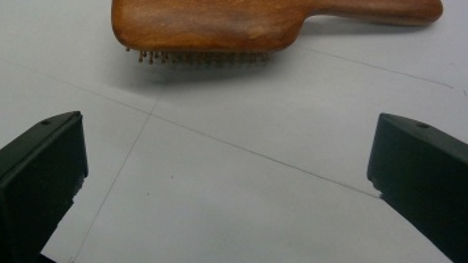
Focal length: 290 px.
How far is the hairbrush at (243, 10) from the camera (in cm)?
20.6
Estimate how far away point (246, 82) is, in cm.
21.4
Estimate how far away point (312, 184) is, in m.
0.179
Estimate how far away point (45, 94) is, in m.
0.229
